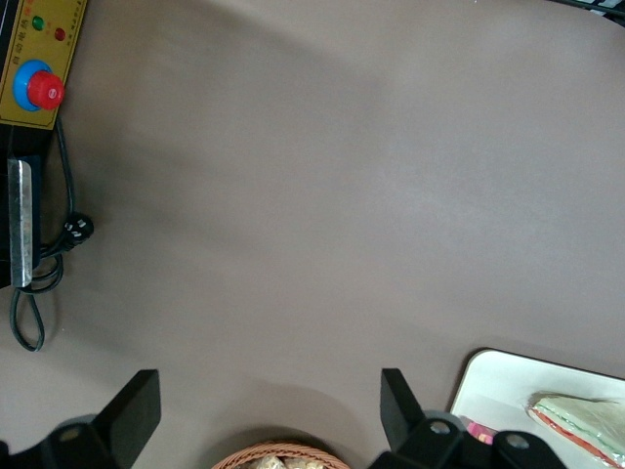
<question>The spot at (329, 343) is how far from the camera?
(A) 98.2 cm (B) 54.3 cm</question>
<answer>(B)</answer>
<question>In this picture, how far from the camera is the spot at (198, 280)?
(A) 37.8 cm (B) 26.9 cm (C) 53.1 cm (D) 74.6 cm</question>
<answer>(C)</answer>
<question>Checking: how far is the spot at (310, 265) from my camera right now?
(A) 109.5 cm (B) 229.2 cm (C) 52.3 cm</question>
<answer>(C)</answer>
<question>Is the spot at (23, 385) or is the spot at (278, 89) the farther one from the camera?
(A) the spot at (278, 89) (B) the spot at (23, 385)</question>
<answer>(B)</answer>
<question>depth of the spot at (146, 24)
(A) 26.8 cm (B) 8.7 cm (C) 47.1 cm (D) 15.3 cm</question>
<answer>(C)</answer>
